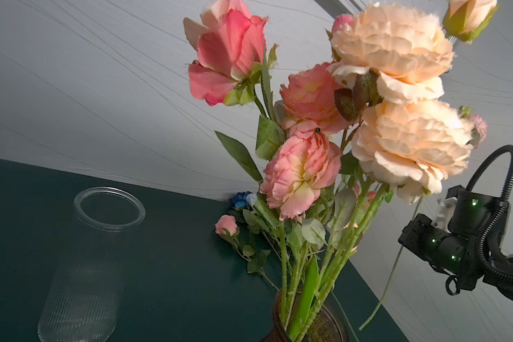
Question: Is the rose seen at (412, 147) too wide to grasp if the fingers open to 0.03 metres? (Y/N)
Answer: Y.

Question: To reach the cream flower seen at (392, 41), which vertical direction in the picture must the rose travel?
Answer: Up.

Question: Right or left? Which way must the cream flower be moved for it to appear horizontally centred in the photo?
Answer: Left.

